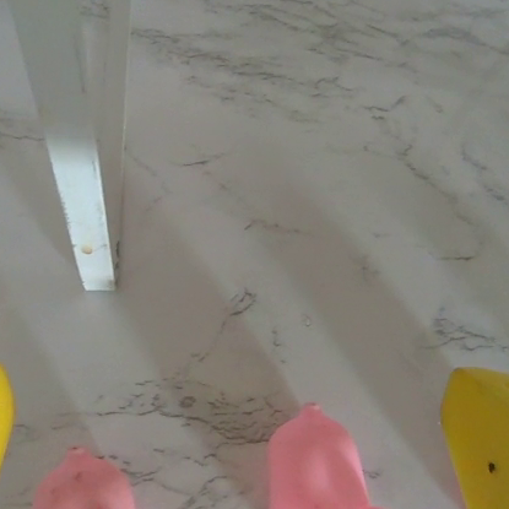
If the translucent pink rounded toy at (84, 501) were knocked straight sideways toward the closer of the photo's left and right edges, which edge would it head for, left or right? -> left
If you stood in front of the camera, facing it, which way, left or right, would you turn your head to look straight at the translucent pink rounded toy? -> right
